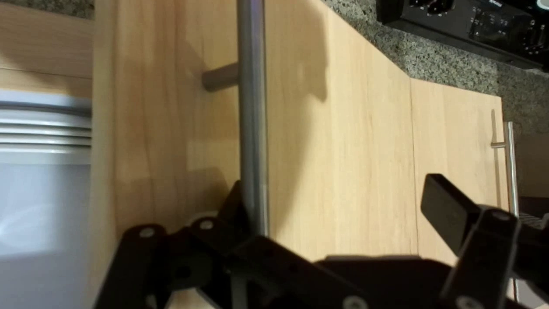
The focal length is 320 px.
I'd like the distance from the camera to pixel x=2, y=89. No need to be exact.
Around 0.24m.

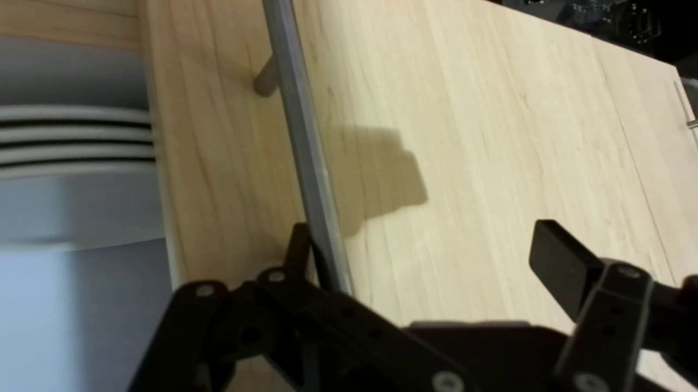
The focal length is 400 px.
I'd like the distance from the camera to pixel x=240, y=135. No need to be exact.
Around 0.17m.

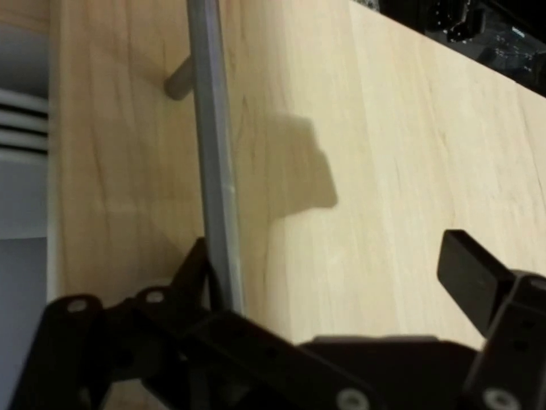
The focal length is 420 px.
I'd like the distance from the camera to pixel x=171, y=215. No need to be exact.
Around 0.16m.

